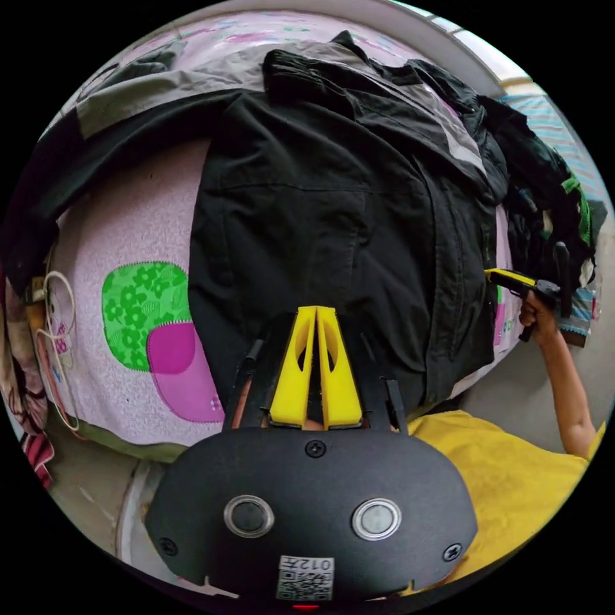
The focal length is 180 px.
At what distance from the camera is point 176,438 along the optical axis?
162mm

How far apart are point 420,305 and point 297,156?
0.235 metres

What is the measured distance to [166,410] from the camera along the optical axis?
15.7 centimetres

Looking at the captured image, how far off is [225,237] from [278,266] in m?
0.061

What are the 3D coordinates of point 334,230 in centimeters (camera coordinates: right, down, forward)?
(2.4, -8.4, 17.6)

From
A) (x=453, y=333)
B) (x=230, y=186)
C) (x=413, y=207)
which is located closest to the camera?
(x=230, y=186)

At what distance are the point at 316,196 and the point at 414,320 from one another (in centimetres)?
19.5

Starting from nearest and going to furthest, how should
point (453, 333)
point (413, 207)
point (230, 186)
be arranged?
point (230, 186) < point (413, 207) < point (453, 333)

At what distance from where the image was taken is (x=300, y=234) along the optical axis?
0.168 metres

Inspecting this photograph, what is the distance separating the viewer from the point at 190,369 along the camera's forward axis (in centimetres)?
16.2

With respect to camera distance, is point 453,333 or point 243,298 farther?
point 453,333

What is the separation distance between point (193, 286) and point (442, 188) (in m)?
0.367

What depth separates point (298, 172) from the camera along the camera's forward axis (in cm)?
15.0

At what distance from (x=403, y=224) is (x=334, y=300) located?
136 mm

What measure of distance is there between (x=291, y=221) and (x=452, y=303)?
0.260m

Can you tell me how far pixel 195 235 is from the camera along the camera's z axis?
149 millimetres

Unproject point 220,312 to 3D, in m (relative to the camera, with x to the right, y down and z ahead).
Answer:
(-0.089, 0.000, 0.164)

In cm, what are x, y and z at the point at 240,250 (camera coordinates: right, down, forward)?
(-6.7, -5.8, 15.9)

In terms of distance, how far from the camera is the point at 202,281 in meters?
0.157

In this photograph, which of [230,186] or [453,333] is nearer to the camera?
[230,186]

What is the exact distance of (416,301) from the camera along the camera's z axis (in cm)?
21.8

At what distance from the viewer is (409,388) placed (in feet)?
0.785
